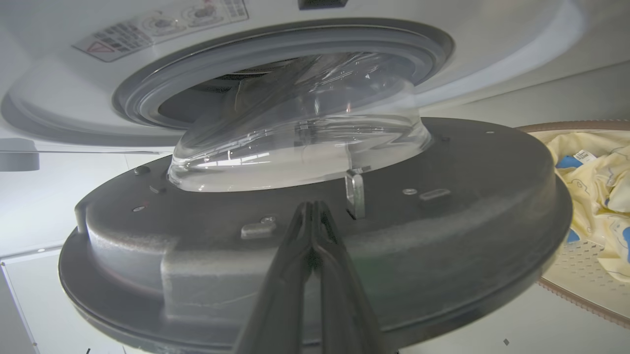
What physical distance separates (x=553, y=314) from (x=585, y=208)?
29.2 centimetres

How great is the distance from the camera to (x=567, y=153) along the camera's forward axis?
1.162 ft

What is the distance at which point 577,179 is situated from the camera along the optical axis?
1.064 feet

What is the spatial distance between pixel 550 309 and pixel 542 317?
30 mm

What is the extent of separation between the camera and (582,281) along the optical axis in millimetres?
322

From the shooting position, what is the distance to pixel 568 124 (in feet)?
0.973

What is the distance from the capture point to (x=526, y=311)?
50.1cm

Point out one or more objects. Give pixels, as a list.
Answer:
- metal latch hook [354,189]
- washing machine door [443,206]

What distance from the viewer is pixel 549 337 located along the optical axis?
0.457 m

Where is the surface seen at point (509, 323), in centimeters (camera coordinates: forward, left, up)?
(53.7, -44.3, -33.4)

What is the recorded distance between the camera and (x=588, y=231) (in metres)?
0.296

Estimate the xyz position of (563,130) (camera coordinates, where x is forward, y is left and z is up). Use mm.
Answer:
(304, -323, 60)

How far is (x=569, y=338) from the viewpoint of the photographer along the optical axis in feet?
1.379
